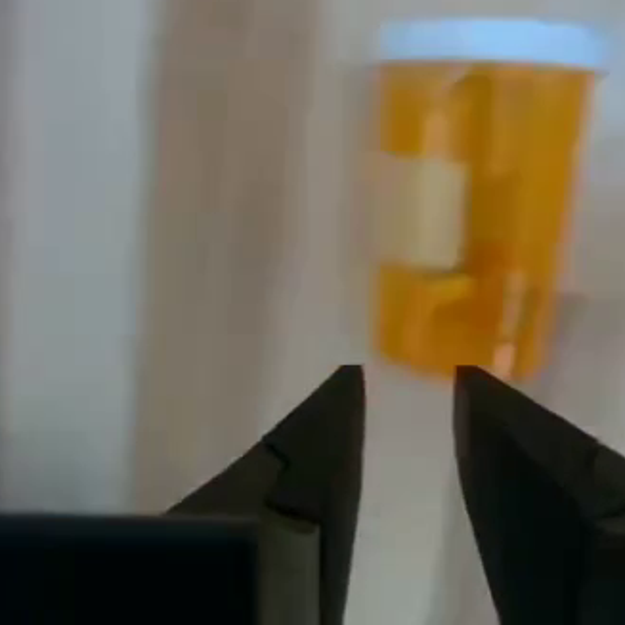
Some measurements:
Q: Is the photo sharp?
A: No, it is quite blurry.
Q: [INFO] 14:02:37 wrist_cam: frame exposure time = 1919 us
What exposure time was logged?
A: 1919 us
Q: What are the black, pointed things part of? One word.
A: Gripper
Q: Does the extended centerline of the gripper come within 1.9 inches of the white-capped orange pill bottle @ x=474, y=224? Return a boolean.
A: true
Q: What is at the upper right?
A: An orange pill bottle
